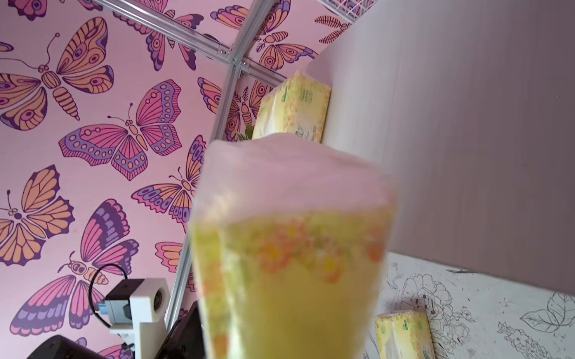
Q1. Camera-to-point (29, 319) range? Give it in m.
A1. About 0.594 metres

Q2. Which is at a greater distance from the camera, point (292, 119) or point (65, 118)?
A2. Point (65, 118)

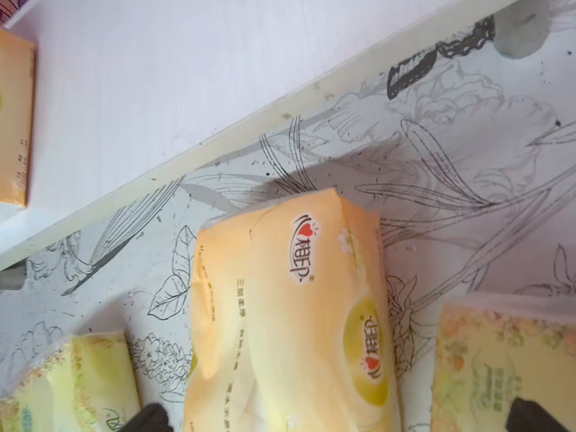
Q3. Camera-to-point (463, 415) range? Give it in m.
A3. About 0.121 metres

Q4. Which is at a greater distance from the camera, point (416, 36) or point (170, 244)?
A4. Point (170, 244)

